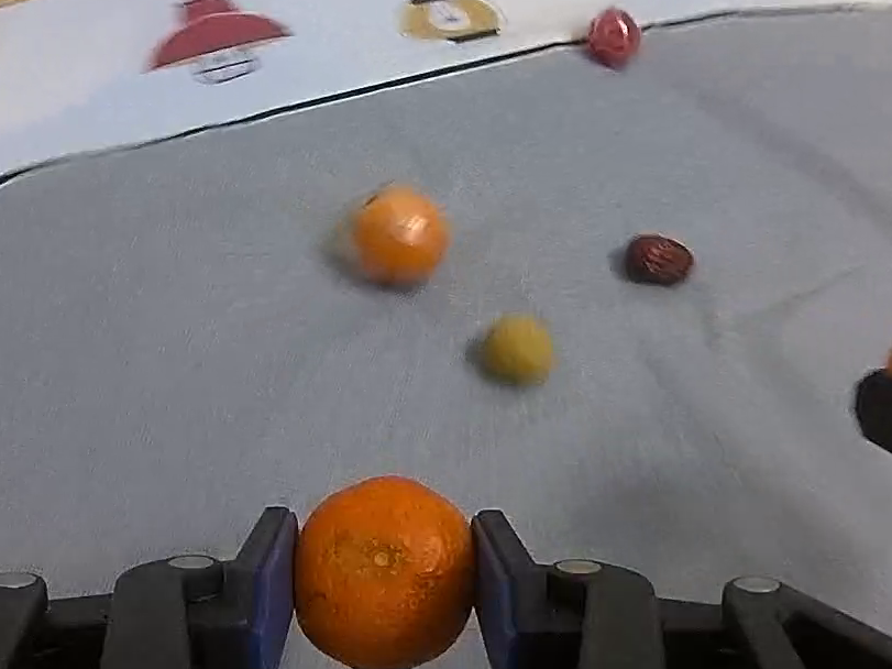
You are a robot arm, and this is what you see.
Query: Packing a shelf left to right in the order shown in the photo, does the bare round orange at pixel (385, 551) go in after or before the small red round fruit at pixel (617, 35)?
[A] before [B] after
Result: [A] before
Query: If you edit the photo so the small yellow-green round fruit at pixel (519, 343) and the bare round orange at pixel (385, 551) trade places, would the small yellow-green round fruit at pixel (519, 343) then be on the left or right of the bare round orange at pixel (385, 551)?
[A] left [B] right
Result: [A] left
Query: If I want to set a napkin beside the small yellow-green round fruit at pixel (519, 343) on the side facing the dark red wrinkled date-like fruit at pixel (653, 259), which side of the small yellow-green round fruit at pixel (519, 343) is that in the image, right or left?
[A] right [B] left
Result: [A] right
